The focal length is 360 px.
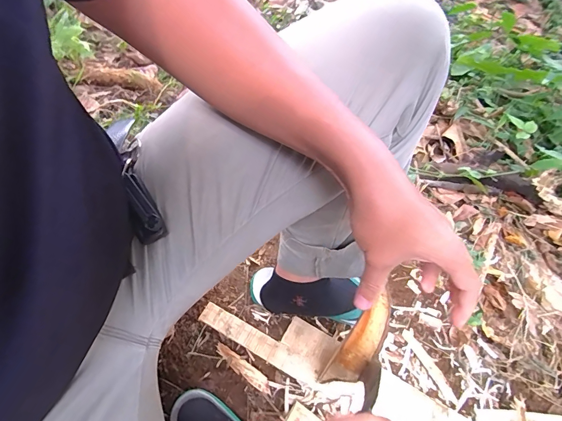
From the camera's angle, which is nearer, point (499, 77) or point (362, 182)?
point (362, 182)

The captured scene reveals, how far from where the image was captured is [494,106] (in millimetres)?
1134

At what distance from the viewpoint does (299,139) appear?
0.290m

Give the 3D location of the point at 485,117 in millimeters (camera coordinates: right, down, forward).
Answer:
(605, -275, 1071)

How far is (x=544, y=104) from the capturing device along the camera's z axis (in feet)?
3.479

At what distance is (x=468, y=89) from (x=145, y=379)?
1.217m

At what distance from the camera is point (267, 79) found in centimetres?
27.8

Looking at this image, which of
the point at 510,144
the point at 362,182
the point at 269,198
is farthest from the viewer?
the point at 510,144

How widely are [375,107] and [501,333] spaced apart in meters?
0.612

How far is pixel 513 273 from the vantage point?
30.91 inches

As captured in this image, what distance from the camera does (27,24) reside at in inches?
7.21

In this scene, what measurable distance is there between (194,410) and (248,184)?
41.4 cm

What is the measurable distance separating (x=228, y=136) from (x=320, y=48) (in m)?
0.115

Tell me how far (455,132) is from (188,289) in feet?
2.984

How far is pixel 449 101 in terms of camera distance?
1017 mm

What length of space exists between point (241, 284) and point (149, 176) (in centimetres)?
36.5

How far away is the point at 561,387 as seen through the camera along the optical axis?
67.4 centimetres

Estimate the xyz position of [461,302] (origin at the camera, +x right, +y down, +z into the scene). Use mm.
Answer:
(154, 79, 310)

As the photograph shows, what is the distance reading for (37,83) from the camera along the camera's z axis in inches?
7.65

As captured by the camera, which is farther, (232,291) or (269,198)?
(232,291)

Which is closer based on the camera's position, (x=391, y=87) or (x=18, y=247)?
(x=18, y=247)

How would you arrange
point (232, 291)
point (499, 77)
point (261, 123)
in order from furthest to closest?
point (499, 77), point (232, 291), point (261, 123)

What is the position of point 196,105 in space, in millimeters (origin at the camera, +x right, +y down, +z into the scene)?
(-82, -103, 354)
